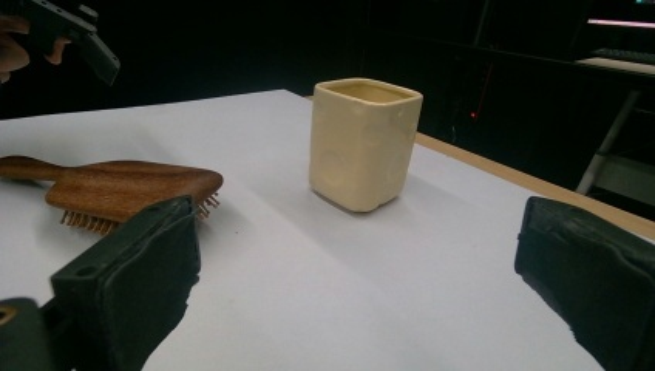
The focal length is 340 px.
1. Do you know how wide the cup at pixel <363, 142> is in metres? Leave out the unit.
0.094
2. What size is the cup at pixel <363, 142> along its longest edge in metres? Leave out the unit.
0.136
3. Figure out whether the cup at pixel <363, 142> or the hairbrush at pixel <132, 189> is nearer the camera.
hairbrush
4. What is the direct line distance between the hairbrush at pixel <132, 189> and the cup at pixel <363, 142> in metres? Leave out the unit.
0.180
